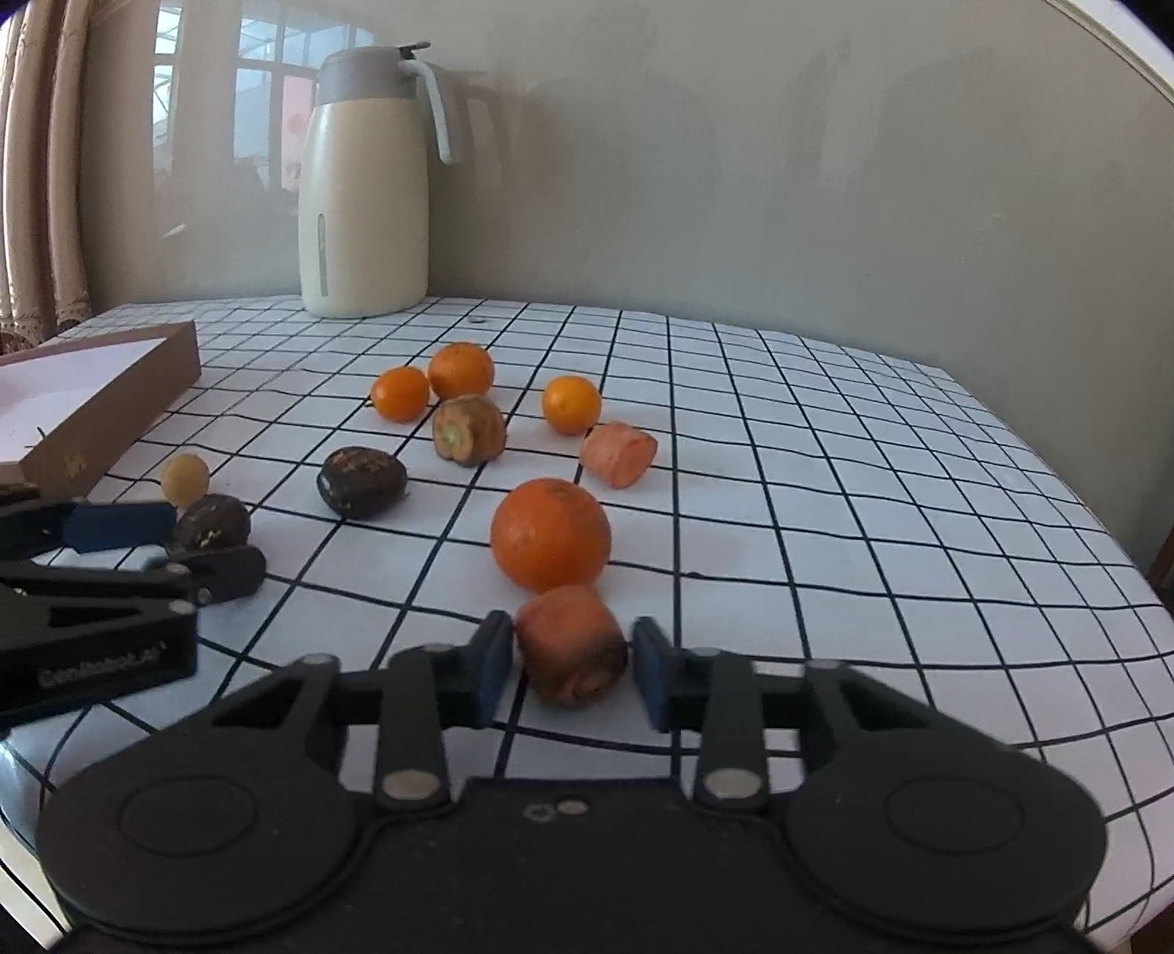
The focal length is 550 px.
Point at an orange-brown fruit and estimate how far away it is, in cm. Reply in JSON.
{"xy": [572, 643], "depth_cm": 13.2}
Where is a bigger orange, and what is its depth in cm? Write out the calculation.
Position in the image: (548, 531)
Opposite edges: (490, 544), (608, 522)
Size in pixels = sqrt((608 - 490)^2 + (544 - 522)^2) = 120 px
Physical size: about 4.2 cm
Distance from the camera = focal length * physical size / size in pixels = 550 * 4.2 / 120 = 19.2 cm
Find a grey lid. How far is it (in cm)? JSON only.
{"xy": [368, 71], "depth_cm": 35.7}
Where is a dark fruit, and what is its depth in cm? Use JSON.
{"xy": [360, 481], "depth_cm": 21.8}
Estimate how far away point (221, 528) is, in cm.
17.6
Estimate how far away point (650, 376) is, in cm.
39.0
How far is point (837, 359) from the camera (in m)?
0.482
